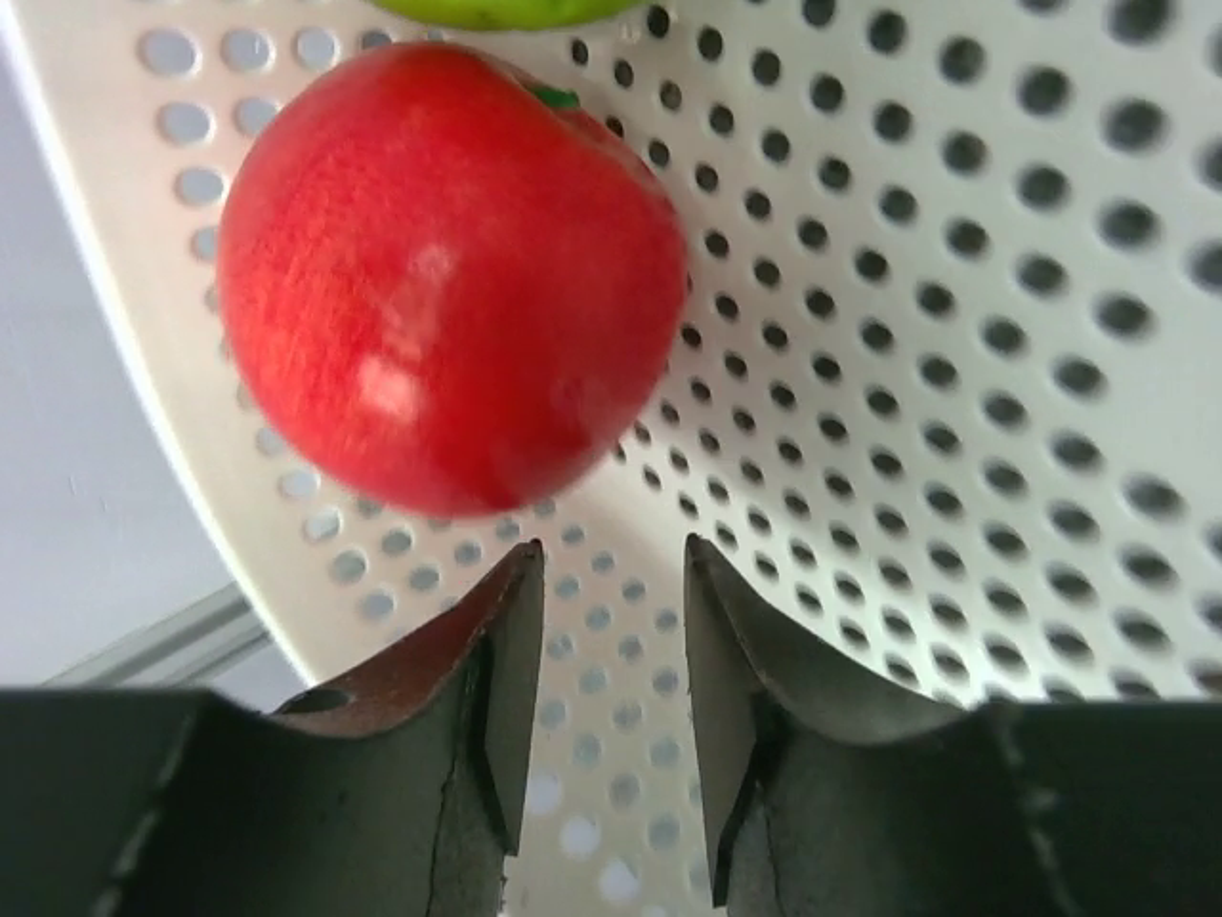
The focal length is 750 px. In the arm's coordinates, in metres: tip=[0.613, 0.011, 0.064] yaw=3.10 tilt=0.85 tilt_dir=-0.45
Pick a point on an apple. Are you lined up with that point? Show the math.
Apple: pixel (451, 262)
Where the gripper would land if lowered straight down: (724, 485)
Gap right in the image ~ -0.013 m
Gap up in the image ~ 0.062 m
Image right, in the arm's axes = (cos(yaw), sin(yaw)) = (cos(3.10), sin(3.10)) = (-0.999, 0.042)
Image up, in the arm's axes = (-sin(yaw), cos(yaw)) = (-0.042, -0.999)
Move = gap right * image right + gap up * image up = -0.013 * (-0.999, 0.042) + 0.062 * (-0.042, -0.999) = (0.010, -0.062) m
New position = tip + move = (0.613, 0.011) + (0.010, -0.062) = (0.623, -0.051) m
Distance to move = sqrt(0.010**2 + (-0.062)**2) = 0.063 m
Lined up (within 0.02 m)? 0.063 >= 0.02, so no
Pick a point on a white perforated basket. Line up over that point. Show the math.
White perforated basket: pixel (936, 411)
Where the gripper would land if lowered straight down: (724, 485)
Gap right in the image ~ 0.042 m
Gap up in the image ~ 0.035 m
Image right, in the arm's axes = (cos(yaw), sin(yaw)) = (cos(3.10), sin(3.10)) = (-0.999, 0.042)
Image up, in the arm's axes = (-sin(yaw), cos(yaw)) = (-0.042, -0.999)
Move = gap right * image right + gap up * image up = 0.042 * (-0.999, 0.042) + 0.035 * (-0.042, -0.999) = (-0.043, -0.033) m
New position = tip + move = (0.613, 0.011) + (-0.043, -0.033) = (0.570, -0.022) m
Distance to move = sqrt((-0.043)**2 + (-0.033)**2) = 0.054 m
Already lined up (within 0.02 m)? 0.054 >= 0.02, so no
